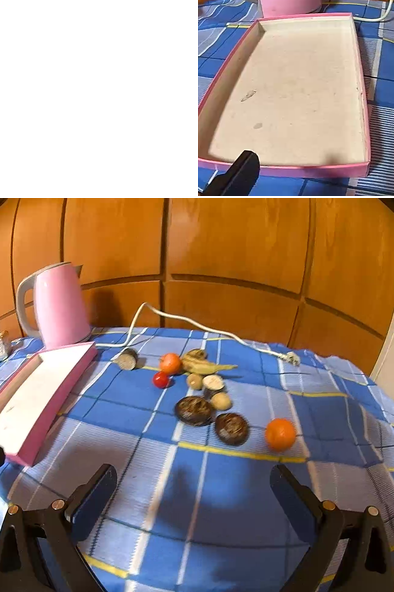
1. How far from the camera would you say the point at x=367, y=177 is? Round it.
The point at x=367, y=177 appears at a camera distance of 17 centimeters.
2. Which is farther away in this picture, the point at x=312, y=91 or the shallow pink tray at x=362, y=91?
In terms of distance to the camera, between the point at x=312, y=91 and the shallow pink tray at x=362, y=91 the larger belongs to the point at x=312, y=91.
3. In this photo, does the point at x=380, y=134 lie less than 39 centimeters from the point the shot was taken from?
Yes.
4. Would the point at x=307, y=108 be more than 40 centimeters from the camera in this shot?
No.
5. How far does the point at x=336, y=133 lie from the point of view of this shot? Round it.
Relative to the camera, the point at x=336, y=133 sits at a depth of 21 centimeters.
6. In three-dimensional space, how far apart are the shallow pink tray at x=362, y=91 and the point at x=307, y=108? Round it.
The vector from the shallow pink tray at x=362, y=91 to the point at x=307, y=108 has a length of 7 centimeters.
7. please estimate depth for the point at x=329, y=121
Round it.
The point at x=329, y=121 has a depth from the camera of 22 centimeters.
8. If I'm looking through this camera, how far away is the point at x=261, y=140? Round it.
The camera is separated from the point at x=261, y=140 by 22 centimeters.
